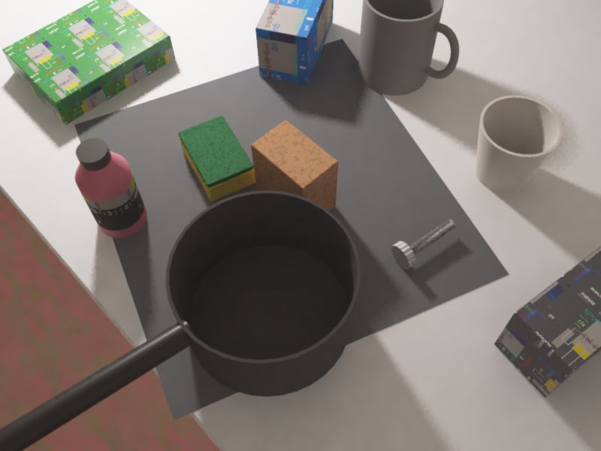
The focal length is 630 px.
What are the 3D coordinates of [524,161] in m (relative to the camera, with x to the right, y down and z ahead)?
(0.228, -0.065, 0.642)

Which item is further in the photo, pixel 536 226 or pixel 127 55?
pixel 127 55

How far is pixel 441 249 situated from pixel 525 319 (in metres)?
0.14

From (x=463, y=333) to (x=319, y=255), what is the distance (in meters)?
0.16

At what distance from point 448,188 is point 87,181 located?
0.39m

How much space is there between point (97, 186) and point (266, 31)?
0.28m

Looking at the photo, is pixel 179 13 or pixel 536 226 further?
pixel 179 13

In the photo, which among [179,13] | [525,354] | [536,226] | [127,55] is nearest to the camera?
[525,354]

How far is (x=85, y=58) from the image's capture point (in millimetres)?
775

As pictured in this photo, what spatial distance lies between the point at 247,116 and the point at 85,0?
1.076ft

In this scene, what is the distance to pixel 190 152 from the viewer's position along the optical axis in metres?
0.70

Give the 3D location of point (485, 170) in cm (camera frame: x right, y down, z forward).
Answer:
(20.2, -6.0, 68.8)

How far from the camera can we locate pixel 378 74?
2.518 feet

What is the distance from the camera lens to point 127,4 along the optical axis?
82.9cm

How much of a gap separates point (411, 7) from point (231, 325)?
1.472 feet

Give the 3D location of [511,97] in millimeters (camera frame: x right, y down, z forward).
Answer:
(227, -137, 676)

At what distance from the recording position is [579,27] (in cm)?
85.2

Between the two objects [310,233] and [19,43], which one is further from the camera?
[19,43]

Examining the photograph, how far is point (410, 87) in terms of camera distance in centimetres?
78.1

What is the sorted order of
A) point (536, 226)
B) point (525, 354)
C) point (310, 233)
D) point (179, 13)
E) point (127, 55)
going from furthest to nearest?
point (179, 13) → point (127, 55) → point (536, 226) → point (310, 233) → point (525, 354)

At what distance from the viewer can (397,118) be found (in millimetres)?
768

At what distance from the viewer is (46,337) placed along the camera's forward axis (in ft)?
4.45

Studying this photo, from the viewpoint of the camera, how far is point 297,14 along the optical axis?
0.76m
